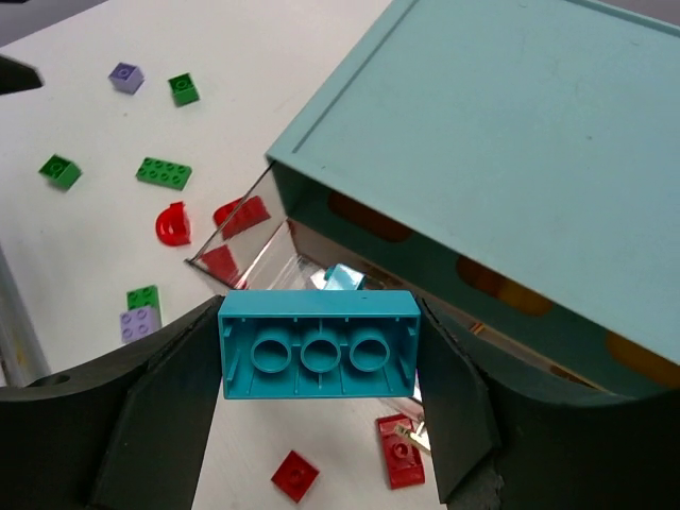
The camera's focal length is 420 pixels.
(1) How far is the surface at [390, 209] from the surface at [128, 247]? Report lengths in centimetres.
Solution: About 38.3 centimetres apart.
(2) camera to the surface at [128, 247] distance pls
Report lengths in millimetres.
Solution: Looks like 493 millimetres.
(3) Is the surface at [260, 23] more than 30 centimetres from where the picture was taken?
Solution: Yes
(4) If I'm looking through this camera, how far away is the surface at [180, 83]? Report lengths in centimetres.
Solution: Maybe 57.1 centimetres.
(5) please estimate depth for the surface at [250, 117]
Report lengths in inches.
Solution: 22.4 inches.
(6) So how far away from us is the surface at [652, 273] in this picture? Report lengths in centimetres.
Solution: Roughly 21.5 centimetres from the viewpoint.
